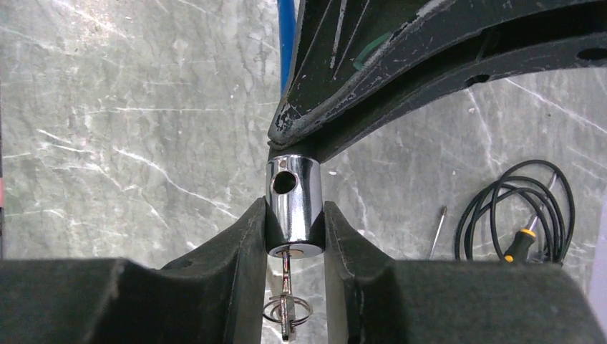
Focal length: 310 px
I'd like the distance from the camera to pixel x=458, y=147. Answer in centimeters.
36.6 centimeters
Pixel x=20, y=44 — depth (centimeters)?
23.9 centimeters
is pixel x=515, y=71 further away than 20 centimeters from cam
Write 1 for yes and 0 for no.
0
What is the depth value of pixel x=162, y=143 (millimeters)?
275 millimeters
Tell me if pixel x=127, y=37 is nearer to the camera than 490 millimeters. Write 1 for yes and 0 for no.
1
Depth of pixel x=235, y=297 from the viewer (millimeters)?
71 millimeters
